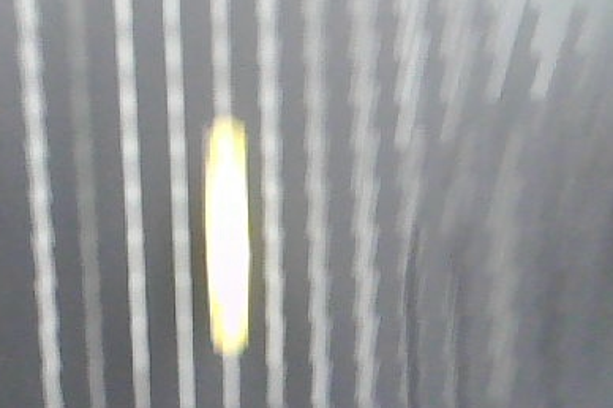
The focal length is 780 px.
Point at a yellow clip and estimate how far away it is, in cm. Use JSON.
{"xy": [225, 223], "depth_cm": 24.4}
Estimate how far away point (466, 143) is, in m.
0.268
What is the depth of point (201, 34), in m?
0.263
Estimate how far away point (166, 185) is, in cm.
26.7
